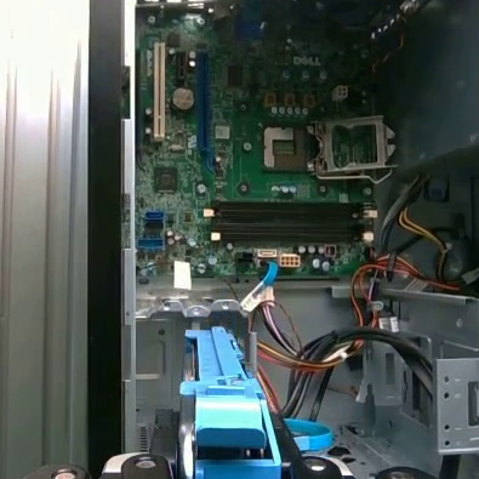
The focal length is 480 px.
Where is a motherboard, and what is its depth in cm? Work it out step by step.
Pixel: (263, 150)
Edges: (263, 269), (266, 30)
Span in the image = √((266 − 263)² + (269 − 30)²) = 239 px
True span ≈ 22.6 cm
Depth = focal length × true span / span in the image = 480 × 22.6 / 239 = 45.4 cm
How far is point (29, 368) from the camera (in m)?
0.44
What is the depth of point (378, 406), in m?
0.44
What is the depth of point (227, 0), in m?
0.43
